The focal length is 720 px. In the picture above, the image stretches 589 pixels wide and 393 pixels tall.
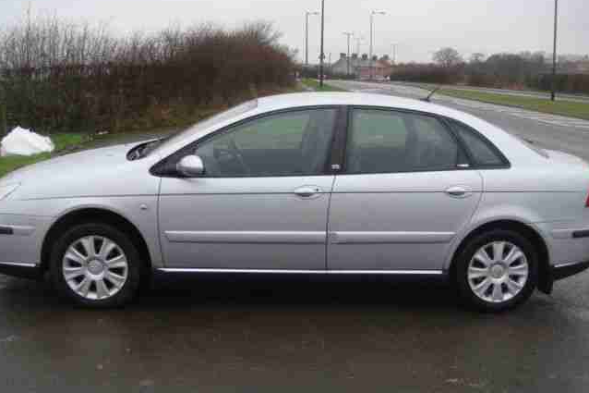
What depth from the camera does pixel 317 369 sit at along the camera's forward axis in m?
4.31

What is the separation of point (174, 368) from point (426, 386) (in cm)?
146

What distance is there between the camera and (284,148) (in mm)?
5323

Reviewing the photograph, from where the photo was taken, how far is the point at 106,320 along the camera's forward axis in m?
5.05

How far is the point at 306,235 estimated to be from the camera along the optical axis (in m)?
5.08

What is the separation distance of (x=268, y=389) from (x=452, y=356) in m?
1.26

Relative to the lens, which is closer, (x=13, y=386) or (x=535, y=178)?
(x=13, y=386)

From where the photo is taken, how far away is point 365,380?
164 inches

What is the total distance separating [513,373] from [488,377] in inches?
7.3

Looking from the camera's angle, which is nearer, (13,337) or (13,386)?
(13,386)

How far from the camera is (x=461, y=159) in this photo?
526 cm

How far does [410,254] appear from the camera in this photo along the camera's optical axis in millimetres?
5187

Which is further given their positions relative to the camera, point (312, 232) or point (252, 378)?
point (312, 232)

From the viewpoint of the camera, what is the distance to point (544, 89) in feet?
207

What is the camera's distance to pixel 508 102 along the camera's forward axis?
39.7 m

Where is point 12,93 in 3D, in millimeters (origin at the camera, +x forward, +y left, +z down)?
(17895, 7008, -2547)

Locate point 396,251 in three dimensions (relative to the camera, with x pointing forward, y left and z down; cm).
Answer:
(516, -72, 39)

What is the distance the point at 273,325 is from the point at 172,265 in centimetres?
84

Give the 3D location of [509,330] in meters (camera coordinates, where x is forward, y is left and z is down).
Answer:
(5.04, -1.48, 0.93)

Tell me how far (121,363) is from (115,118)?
54.3 ft

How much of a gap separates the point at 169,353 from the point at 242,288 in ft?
4.75
